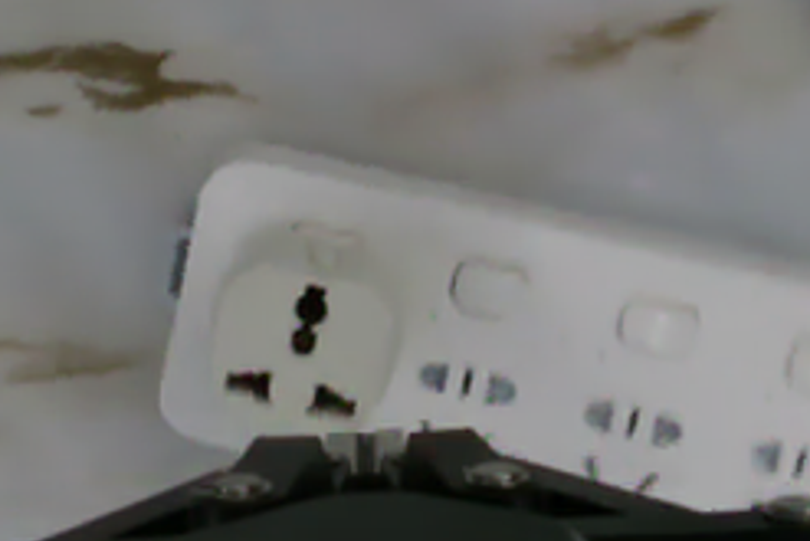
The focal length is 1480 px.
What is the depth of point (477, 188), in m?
0.391
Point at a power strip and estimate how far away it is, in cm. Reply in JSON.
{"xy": [716, 378], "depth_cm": 36.6}
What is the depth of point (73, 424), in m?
0.406
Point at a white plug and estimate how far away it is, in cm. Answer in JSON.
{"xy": [309, 326], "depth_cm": 34.2}
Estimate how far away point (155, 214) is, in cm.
39.6
